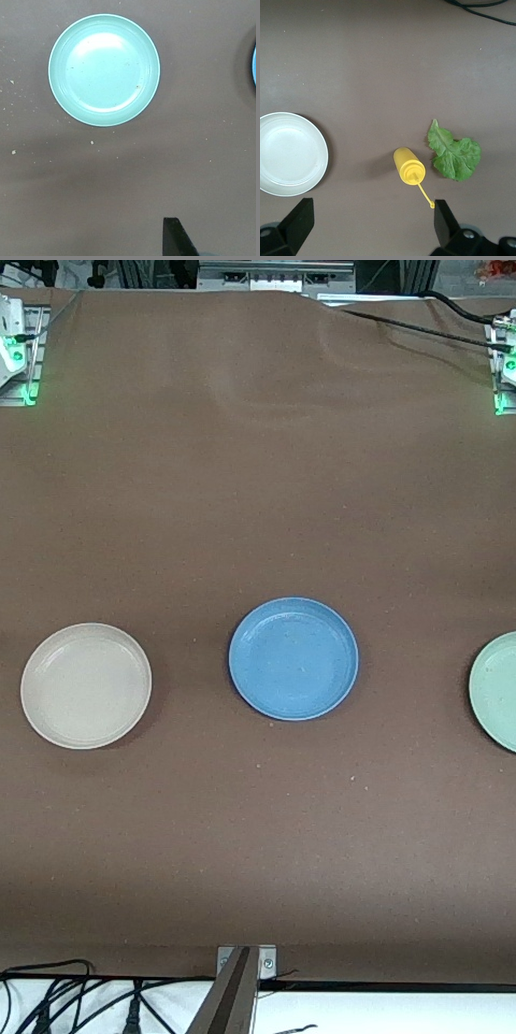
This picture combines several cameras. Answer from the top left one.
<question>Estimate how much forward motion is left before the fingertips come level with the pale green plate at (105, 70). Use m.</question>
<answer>0.396</answer>
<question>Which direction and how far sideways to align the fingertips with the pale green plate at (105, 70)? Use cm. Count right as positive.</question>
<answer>3.0</answer>
